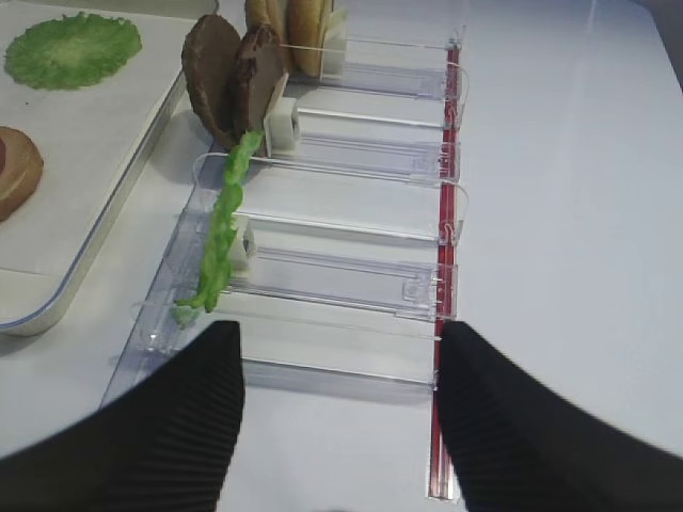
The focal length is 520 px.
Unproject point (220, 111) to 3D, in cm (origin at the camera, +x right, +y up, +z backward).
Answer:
(-8.3, 8.6, -35.1)

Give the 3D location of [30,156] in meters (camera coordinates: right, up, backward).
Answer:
(-0.225, 0.060, -0.376)

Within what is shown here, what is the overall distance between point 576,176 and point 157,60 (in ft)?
1.221

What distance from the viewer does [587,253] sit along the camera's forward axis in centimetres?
35.7

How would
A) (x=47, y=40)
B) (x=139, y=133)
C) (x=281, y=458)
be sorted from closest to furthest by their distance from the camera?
(x=281, y=458), (x=139, y=133), (x=47, y=40)

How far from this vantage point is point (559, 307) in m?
0.330

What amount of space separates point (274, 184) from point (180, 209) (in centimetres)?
7.0

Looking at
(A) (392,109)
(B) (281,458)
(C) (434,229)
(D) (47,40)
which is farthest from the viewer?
(D) (47,40)

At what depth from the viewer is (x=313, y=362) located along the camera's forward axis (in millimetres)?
305

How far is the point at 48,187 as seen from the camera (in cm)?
37.7

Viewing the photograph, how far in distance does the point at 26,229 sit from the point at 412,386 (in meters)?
0.275

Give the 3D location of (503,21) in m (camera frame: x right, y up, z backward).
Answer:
(0.160, 0.220, -0.530)

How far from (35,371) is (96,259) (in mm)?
79

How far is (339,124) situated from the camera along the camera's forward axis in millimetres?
431

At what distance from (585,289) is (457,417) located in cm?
27.0

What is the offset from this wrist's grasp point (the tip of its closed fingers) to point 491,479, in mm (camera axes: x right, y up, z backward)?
(24, -14, 37)

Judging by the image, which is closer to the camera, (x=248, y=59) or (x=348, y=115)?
(x=248, y=59)

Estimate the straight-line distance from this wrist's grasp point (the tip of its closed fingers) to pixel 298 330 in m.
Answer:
0.198

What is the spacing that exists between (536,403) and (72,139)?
1.377 ft

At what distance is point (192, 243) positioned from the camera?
0.354 metres

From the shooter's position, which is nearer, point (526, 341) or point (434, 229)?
point (526, 341)

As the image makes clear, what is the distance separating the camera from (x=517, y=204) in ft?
1.255

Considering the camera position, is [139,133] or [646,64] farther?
[646,64]

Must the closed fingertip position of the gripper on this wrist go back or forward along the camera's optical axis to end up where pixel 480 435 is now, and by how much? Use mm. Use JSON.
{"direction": "back", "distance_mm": 32}

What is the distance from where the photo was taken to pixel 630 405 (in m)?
0.293

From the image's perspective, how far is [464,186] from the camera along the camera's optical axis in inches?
15.46

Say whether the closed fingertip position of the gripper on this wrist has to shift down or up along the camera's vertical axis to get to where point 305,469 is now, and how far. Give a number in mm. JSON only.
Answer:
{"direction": "down", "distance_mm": 93}
